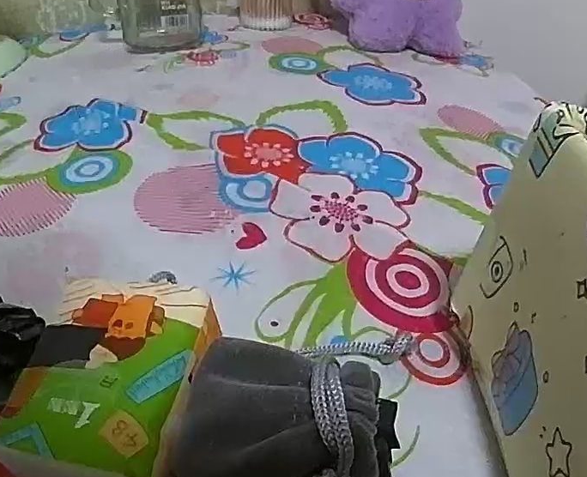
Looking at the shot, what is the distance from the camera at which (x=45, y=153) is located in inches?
11.83

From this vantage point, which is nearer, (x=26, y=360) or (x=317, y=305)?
(x=26, y=360)

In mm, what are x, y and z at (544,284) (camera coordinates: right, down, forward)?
(71, 9, 136)

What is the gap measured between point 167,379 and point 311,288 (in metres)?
0.089

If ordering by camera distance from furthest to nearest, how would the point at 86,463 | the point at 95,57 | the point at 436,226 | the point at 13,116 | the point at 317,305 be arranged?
1. the point at 95,57
2. the point at 13,116
3. the point at 436,226
4. the point at 317,305
5. the point at 86,463

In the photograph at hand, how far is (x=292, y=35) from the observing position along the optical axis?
50.4 centimetres

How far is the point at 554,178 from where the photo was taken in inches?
5.20

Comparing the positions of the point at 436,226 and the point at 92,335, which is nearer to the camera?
the point at 92,335

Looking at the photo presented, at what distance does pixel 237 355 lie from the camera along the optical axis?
14.5 cm

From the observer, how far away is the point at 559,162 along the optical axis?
13.0 centimetres

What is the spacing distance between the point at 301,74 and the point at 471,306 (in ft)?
0.941

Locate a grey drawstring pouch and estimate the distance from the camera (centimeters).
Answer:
(264, 432), 12.5 centimeters

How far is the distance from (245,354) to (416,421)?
68mm

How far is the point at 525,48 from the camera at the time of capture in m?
0.670

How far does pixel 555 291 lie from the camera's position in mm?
131

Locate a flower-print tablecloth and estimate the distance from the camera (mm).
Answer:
(154, 202), 259 mm

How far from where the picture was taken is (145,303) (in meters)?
0.165

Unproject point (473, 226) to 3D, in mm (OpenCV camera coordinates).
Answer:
(94, -10, 265)

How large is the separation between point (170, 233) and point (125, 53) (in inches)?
11.63

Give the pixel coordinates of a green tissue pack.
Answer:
[106,395]
